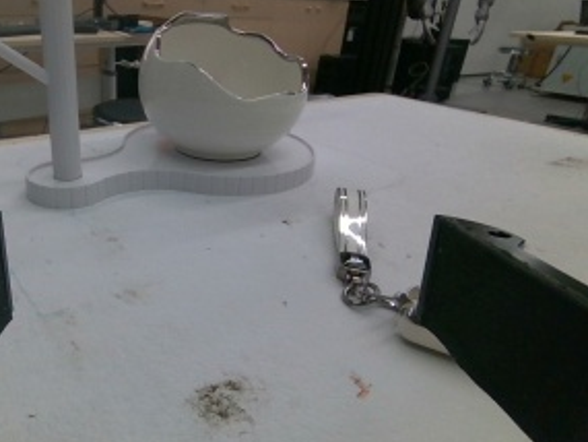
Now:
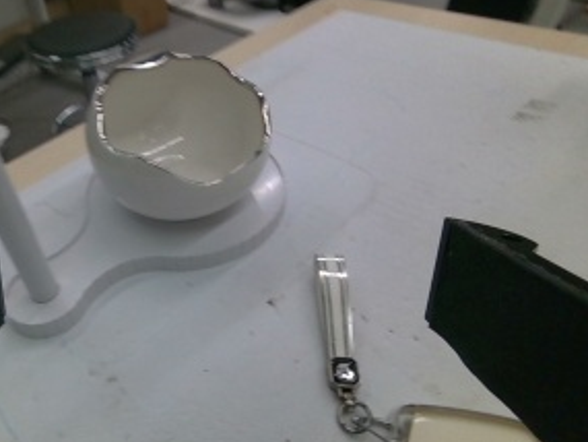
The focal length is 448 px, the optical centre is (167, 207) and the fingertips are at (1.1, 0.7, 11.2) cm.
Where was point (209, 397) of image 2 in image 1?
[208, 265]
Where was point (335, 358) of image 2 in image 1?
[346, 253]
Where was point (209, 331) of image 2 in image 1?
[219, 228]
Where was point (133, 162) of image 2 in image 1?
[182, 67]
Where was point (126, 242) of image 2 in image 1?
[155, 162]
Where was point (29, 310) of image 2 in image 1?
[49, 182]
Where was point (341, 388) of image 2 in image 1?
[349, 273]
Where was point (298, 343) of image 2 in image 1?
[308, 247]
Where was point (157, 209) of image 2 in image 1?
[192, 128]
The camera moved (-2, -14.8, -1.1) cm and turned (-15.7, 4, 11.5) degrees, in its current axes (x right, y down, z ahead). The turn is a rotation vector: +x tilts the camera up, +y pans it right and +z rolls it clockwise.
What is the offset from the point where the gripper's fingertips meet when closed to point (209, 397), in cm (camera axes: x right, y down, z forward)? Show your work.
Same point in image 1: (208, 265)
Lens distortion: small
Corrected for the turn = (208, 265) rotated by (15.7, -4, -11.5) degrees = (175, 136)
Disparity in y = 136 - 397 = -261 px
Pixels from centre = 136 - 207 = -71 px
Depth = (focal length * move down - pixels from centre * move ahead) / disparity = (448 * (-14.8) - (-71) * (-1.1)) / (-261) = (-6630.4 - 78.1) / (-261) = -6708.5 / (-261) = 25.7 cm
Right of the camera = (x - centre x) * depth / focal length = (209 - 167) * 25.7 / 448 = 2.4 cm
Down from the camera = (y - centre y) * depth / focal length = (397 - 207) * 25.7 / 448 = 10.9 cm
Offset = (right, down, depth) - fingertips = (2.4, 10.9, 25.7) - (1.1, 0.7, 11.2) = (1.3, 10.2, 14.5) cm
Between the fingers? no
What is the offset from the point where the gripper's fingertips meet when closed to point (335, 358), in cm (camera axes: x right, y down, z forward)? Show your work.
Same point in image 1: (346, 253)
Lens distortion: small
Corrected for the turn = (346, 253) rotated by (15.7, -4, -11.5) degrees = (307, 97)
Disparity in y = 97 - 358 = -261 px
Pixels from centre = 97 - 207 = -110 px
Depth = (focal length * move down - pixels from centre * move ahead) / disparity = (448 * (-14.8) - (-110) * (-1.1)) / (-261) = (-6630.4 - 121) / (-261) = -6751.4 / (-261) = 25.9 cm
Right of the camera = (x - centre x) * depth / focal length = (335 - 167) * 25.9 / 448 = 9.7 cm
Down from the camera = (y - centre y) * depth / focal length = (358 - 207) * 25.9 / 448 = 8.7 cm
Offset = (right, down, depth) - fingertips = (9.7, 8.7, 25.9) - (1.1, 0.7, 11.2) = (8.6, 8.0, 14.7) cm
Between the fingers? no
